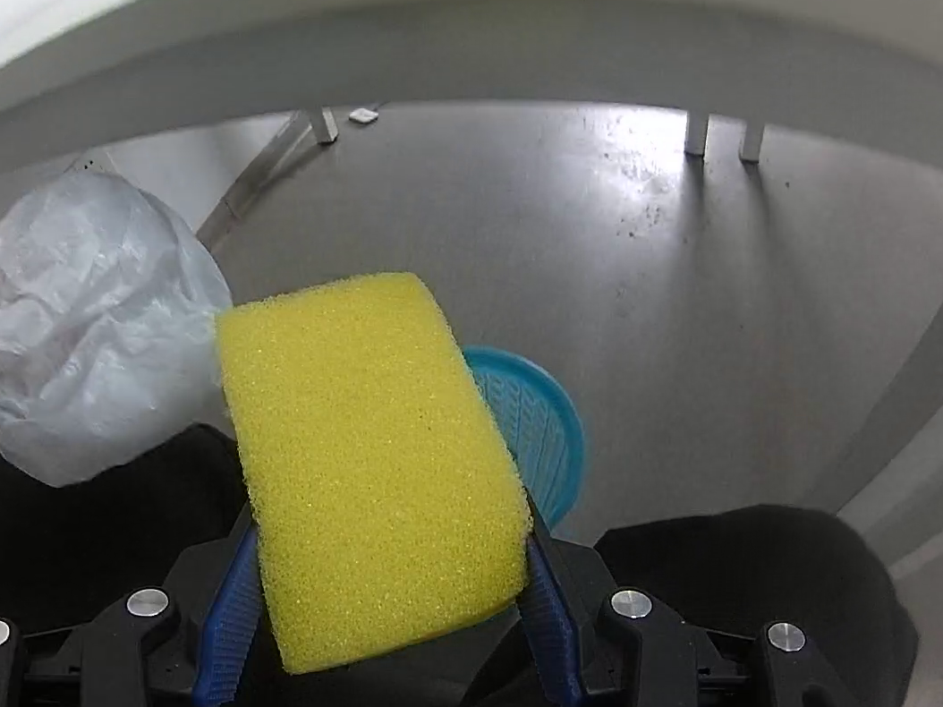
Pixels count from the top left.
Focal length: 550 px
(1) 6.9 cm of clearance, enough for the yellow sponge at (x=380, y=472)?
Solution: yes
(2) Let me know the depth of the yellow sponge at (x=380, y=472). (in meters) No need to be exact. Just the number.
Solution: 0.10
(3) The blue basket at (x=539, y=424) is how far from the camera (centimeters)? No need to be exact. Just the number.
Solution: 58
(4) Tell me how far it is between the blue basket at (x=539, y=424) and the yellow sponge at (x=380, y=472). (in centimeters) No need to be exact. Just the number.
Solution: 50
